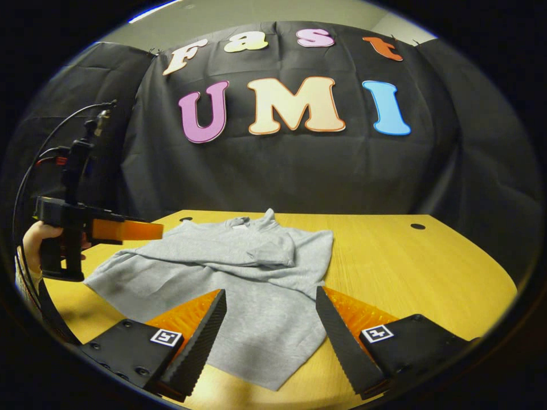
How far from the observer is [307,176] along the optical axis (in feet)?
2.180

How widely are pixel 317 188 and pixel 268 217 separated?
0.235m

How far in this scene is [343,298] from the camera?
115 millimetres

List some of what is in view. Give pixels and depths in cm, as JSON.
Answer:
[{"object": "sleeve", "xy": [270, 250], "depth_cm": 35.5}, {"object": "table", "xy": [418, 273], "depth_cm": 23.6}, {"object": "garment", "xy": [253, 307], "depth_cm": 20.5}]

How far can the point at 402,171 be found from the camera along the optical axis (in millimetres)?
581

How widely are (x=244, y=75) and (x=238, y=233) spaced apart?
28.85 inches

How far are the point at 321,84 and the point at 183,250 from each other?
0.776m

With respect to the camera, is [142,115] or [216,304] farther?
[142,115]

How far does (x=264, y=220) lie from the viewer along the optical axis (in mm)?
556

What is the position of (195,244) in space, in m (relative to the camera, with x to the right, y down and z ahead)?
(-0.180, 0.102, 0.389)

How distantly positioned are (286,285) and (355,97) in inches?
29.29

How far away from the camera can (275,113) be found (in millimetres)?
616

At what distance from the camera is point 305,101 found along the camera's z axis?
0.581 metres

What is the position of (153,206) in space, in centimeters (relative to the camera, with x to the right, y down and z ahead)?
(-67.9, 0.8, 87.9)

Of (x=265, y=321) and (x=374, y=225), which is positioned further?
(x=374, y=225)

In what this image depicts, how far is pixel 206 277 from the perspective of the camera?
27.4cm

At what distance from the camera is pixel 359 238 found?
1.411 ft

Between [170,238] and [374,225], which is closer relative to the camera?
[170,238]
